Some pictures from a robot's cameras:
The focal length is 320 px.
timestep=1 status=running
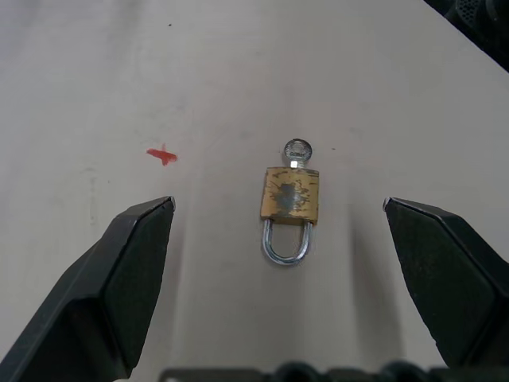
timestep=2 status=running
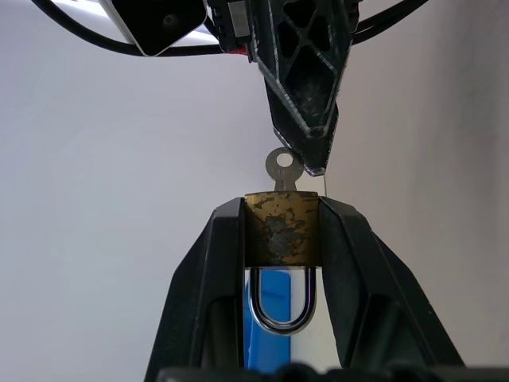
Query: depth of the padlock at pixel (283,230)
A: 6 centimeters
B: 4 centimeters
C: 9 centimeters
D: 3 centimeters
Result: C
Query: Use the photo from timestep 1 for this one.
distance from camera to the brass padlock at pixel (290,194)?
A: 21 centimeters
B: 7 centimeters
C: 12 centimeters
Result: C
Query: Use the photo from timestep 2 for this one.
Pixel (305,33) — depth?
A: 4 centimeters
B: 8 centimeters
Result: B
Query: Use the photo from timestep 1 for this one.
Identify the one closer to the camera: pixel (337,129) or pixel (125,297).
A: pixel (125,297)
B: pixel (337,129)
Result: A
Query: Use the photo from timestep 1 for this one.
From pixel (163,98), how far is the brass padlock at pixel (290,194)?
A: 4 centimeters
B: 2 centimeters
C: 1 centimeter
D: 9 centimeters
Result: D
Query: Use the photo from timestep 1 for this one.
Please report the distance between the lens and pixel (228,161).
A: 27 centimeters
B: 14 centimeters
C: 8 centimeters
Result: B
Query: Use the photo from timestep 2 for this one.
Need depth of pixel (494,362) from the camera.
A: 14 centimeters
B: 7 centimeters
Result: A
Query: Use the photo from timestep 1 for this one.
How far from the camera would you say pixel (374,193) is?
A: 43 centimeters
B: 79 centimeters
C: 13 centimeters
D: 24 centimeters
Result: C
